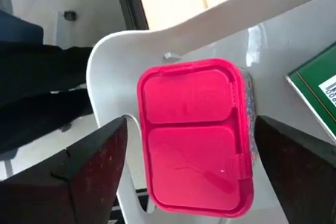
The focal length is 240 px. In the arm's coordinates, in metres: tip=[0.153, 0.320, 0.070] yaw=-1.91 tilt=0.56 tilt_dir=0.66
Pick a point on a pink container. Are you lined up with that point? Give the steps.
Pink container: at (194, 135)
Where the gripper would land: (195, 131)
Gap right in the image ≈ 0.002 m
Gap up in the image ≈ 0.000 m
Image right, in the arm's axes = (cos(yaw), sin(yaw)) = (cos(-1.91), sin(-1.91)) = (-0.333, -0.943)
Image up, in the arm's axes = (-sin(yaw), cos(yaw)) = (0.943, -0.333)
Move = gap right · image right + gap up · image up = 0.002 · (-0.333, -0.943) + 0.000 · (0.943, -0.333) = (-0.001, -0.002) m
Goal = tip + move = (0.153, 0.320) + (-0.001, -0.002) = (0.152, 0.318) m
Length of the move = √((-0.001)² + (-0.002)²) = 0.002 m
Lined up (within 0.02 m)? 0.002 < 0.02, so yes
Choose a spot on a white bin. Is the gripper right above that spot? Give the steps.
White bin: at (182, 24)
Where the gripper would land: (195, 131)
Gap right in the image ≈ -0.018 m
Gap up in the image ≈ 0.053 m
Image right, in the arm's axes = (cos(yaw), sin(yaw)) = (cos(-1.91), sin(-1.91)) = (-0.333, -0.943)
Image up, in the arm's axes = (-sin(yaw), cos(yaw)) = (0.943, -0.333)
Move = gap right · image right + gap up · image up = -0.018 · (-0.333, -0.943) + 0.053 · (0.943, -0.333) = (0.056, -0.001) m
Goal = tip + move = (0.153, 0.320) + (0.056, -0.001) = (0.209, 0.319) m
Length of the move = √(0.056² + (-0.001)²) = 0.056 m
Lined up (within 0.02 m)? 0.056 ≥ 0.02, so no
